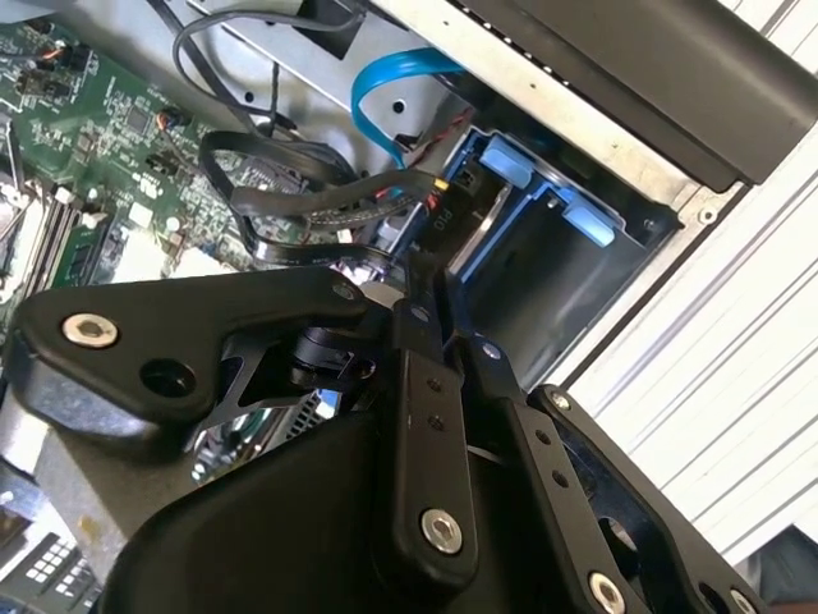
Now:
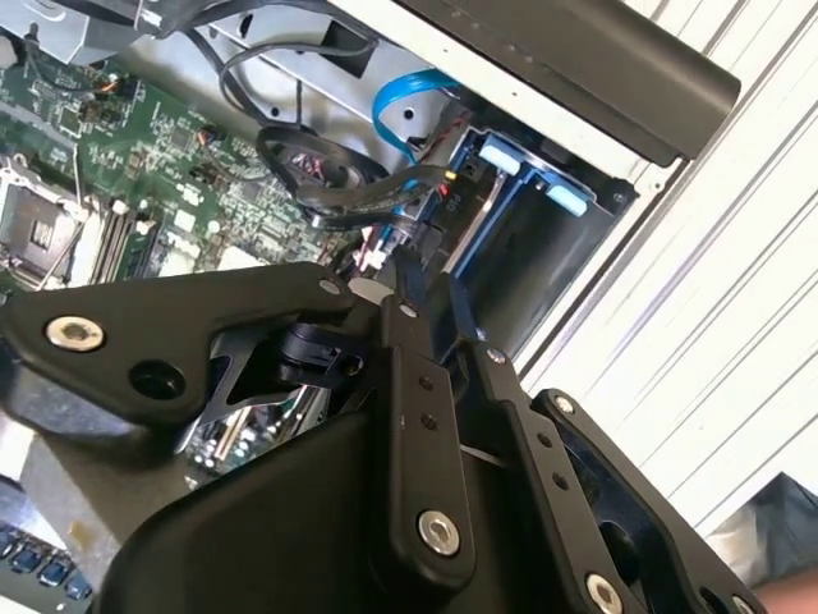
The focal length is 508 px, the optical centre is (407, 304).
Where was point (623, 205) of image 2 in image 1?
[657, 235]
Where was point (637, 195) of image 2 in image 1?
[680, 225]
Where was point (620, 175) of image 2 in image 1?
[661, 199]
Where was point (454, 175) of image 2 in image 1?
[446, 185]
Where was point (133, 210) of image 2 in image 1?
[80, 200]
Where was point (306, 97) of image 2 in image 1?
[283, 83]
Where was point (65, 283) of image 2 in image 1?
[3, 277]
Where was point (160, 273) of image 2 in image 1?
[114, 272]
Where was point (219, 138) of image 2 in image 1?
[181, 123]
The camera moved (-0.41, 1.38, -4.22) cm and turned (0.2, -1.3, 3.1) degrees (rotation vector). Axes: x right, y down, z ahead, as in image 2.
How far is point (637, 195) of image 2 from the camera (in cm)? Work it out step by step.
Same point in image 1: (680, 225)
Lens distortion: small
With the camera's turn undone = (680, 225) rotated by (-0.2, 1.3, -3.1) degrees = (690, 211)
Disparity in x = 690 - 637 = 53 px
Pixels from centre = 690 - 407 = 283 px
Depth = (focal length * move right - pixels from centre * move ahead) / disparity = (508 * (-0.41) - 283 * (-4.22)) / 53 = (-208.28 - (-1194.26)) / 53 = 985.98 / 53 = 18.6 cm
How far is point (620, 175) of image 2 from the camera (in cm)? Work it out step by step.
Same point in image 1: (661, 199)
Lens distortion: small
With the camera's turn undone = (661, 199) rotated by (-0.2, 1.3, -3.1) degrees = (669, 186)
Disparity in x = 669 - 620 = 49 px
Pixels from centre = 669 - 407 = 262 px
Depth = (focal length * move right - pixels from centre * move ahead) / disparity = (508 * (-0.41) - 262 * (-4.22)) / 49 = (-208.28 - (-1105.64)) / 49 = 897.36 / 49 = 18.3 cm
